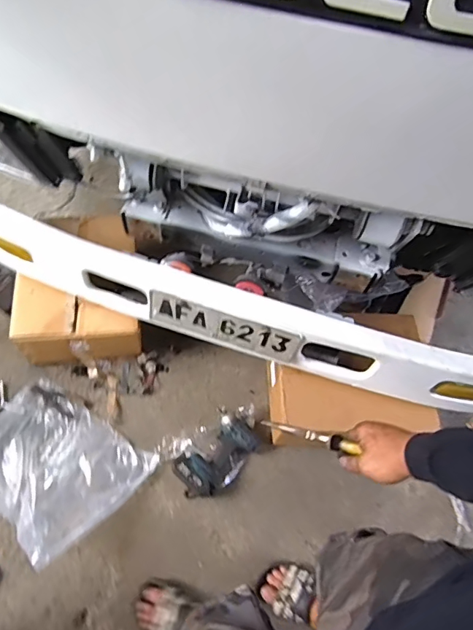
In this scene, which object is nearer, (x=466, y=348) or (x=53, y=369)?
(x=53, y=369)

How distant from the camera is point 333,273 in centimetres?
109.6

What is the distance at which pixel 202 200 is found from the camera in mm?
1047

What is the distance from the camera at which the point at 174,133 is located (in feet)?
2.461

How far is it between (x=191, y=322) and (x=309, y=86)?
0.680 meters

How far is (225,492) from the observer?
129.5 cm

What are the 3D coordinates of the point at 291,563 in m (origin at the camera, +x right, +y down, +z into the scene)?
(0.138, 0.636, 1.235)

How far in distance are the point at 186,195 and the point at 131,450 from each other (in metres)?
0.728

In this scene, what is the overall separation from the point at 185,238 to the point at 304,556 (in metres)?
0.886

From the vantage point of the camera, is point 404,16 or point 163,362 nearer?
point 404,16

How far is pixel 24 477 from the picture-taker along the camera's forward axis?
4.067 ft

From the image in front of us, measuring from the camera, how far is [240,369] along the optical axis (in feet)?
4.822

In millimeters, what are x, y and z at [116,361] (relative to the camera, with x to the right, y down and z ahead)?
(-376, 141, 1428)

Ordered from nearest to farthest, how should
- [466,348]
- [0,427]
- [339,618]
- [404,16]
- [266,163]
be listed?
[404,16] < [339,618] < [266,163] < [0,427] < [466,348]

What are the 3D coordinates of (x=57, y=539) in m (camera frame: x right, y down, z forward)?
(-0.461, 0.571, 1.190)

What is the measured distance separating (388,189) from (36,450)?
112.8 cm

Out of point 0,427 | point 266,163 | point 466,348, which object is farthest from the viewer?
point 466,348

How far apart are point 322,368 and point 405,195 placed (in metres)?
0.587

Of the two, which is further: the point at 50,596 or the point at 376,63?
the point at 50,596

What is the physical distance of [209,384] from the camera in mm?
1435

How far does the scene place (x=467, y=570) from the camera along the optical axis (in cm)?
47.4

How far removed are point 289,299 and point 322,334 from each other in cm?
49.0

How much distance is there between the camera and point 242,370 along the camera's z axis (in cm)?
147.0
